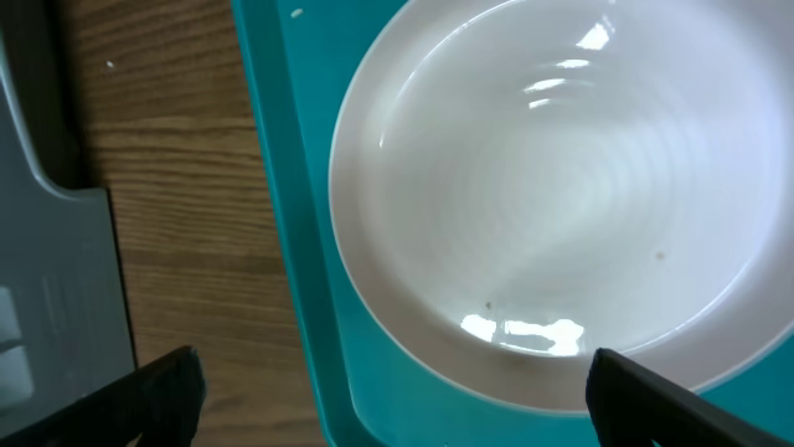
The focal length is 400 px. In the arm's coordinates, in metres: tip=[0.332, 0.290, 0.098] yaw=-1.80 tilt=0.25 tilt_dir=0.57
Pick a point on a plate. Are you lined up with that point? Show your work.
Plate: pixel (561, 174)
Going straight down, the gripper lands at: (432, 244)
Gap right in the picture ≈ 0.054 m
Gap up in the picture ≈ 0.034 m
Picture right, in the arm's axes = (cos(yaw), sin(yaw)) = (cos(-1.80), sin(-1.80)) = (-0.227, -0.974)
Picture up, in the arm's axes = (-sin(yaw), cos(yaw)) = (0.974, -0.227)
Move = gap right × picture right + gap up × picture up = 0.054 × (-0.227, -0.974) + 0.034 × (0.974, -0.227) = (0.021, -0.060) m
Goal = tip + move = (0.332, 0.290) + (0.021, -0.060) = (0.353, 0.230) m
Length of the move = √(0.021² + (-0.060)²) = 0.064 m
Lined up (within 0.02 m)? 0.064 ≥ 0.02, so no
